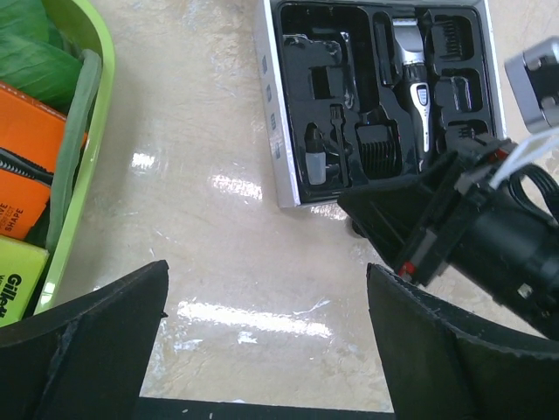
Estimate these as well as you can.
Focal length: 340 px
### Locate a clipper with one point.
(412,83)

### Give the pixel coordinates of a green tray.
(83,114)

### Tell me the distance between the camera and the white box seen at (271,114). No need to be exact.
35 cm

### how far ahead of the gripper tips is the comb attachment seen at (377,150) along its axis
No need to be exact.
21 cm

